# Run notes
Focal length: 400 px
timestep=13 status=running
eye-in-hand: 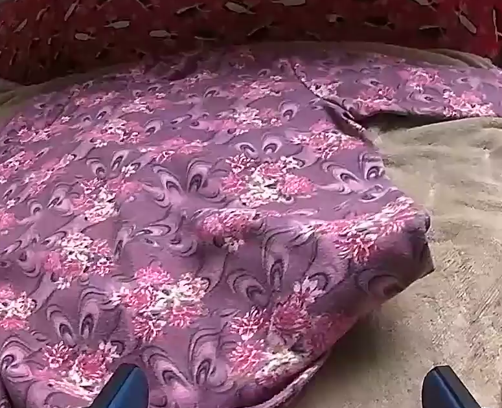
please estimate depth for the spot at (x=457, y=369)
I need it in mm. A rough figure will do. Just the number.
185
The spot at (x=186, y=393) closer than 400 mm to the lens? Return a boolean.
true
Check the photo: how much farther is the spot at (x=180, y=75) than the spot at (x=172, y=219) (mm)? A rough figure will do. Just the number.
182
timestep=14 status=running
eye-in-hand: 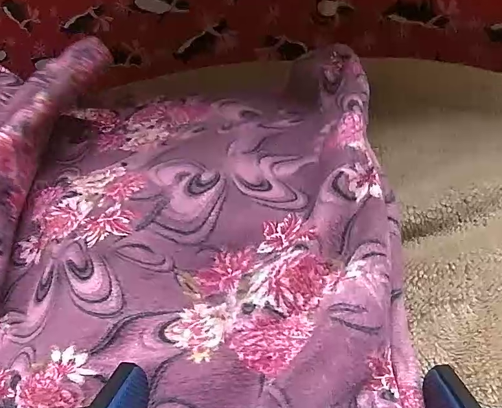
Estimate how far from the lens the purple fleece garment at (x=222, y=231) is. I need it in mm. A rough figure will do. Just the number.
137
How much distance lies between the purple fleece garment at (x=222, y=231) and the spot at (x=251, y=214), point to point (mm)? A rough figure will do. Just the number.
12
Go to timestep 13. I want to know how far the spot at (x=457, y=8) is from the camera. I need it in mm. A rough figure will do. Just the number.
483
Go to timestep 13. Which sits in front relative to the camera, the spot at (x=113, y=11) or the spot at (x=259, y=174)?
spot at (x=259, y=174)
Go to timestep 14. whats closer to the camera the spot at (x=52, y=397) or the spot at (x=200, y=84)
spot at (x=52, y=397)
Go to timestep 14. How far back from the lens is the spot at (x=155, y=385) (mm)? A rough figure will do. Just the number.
101
